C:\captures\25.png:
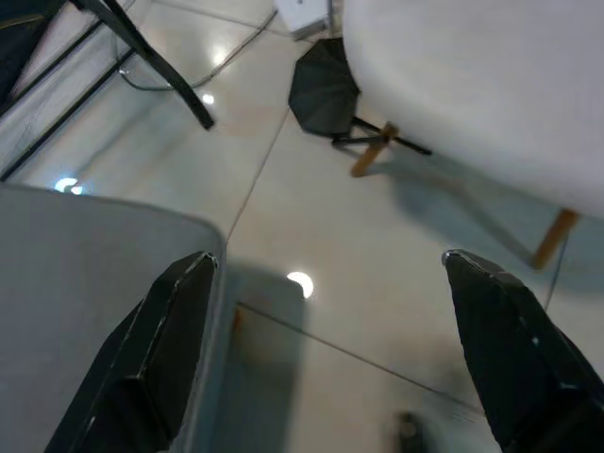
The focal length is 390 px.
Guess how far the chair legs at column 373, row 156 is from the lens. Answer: 75.3 cm
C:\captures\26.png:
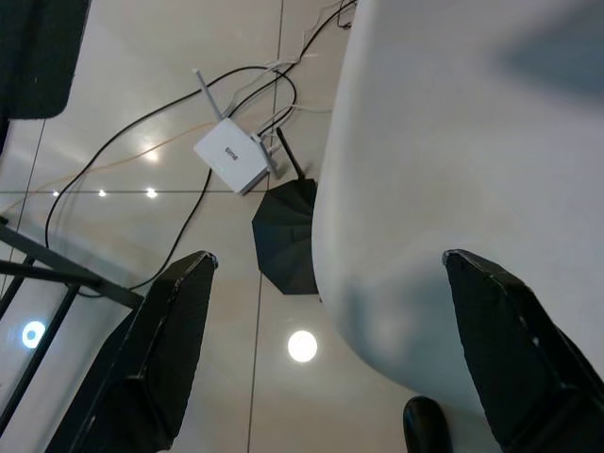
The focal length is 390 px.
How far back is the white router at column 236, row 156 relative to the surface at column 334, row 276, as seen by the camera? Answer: 49.7 cm
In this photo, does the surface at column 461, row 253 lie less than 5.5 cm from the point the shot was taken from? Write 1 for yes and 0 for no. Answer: 0
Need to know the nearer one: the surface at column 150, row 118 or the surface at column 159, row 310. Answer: the surface at column 159, row 310
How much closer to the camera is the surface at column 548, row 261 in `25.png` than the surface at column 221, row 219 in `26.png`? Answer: 11.7 cm
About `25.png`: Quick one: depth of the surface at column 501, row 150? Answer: 36.0 cm
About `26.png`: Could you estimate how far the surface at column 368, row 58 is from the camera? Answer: 35.0 cm
